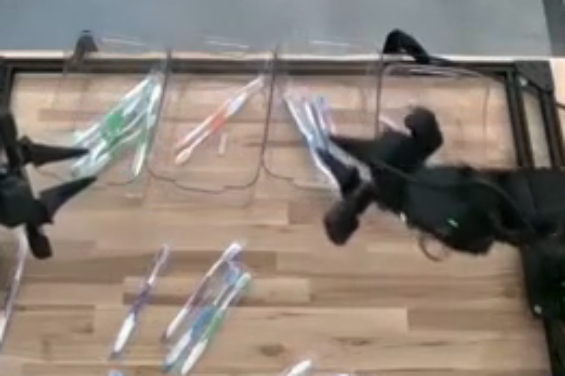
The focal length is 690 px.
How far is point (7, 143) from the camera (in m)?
0.772
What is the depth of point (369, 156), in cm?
72.7
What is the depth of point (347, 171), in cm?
78.8
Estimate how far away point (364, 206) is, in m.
0.774
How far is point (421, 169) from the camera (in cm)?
74.7
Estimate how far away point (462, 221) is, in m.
0.657
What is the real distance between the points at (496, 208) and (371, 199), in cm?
13.9
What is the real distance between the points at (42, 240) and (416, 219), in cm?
43.2
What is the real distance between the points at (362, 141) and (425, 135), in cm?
7.2
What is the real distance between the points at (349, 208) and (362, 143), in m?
0.098
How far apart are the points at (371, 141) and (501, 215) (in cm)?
17.8
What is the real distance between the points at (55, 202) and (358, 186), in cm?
35.7
